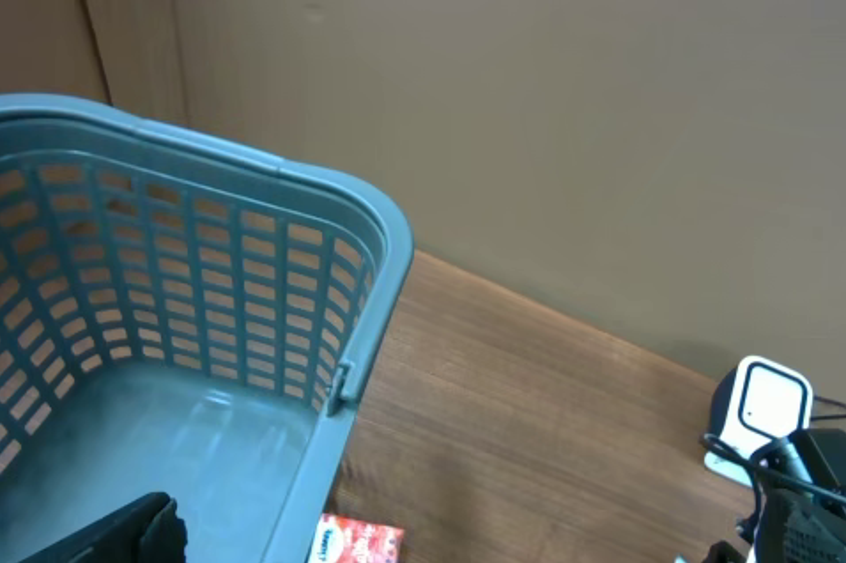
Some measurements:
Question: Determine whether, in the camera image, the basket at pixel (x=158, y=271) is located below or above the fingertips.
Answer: Above

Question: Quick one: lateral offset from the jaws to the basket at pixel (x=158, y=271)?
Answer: Left: 24.8 cm

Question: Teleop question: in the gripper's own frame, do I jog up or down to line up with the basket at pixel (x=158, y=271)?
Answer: Down

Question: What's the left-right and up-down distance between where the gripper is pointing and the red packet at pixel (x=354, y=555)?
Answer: Left: 9.7 cm / down: 31.0 cm

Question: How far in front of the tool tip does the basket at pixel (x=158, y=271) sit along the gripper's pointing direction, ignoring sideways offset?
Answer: About 35.0 cm

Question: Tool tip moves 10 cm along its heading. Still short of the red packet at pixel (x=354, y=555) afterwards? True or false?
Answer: True

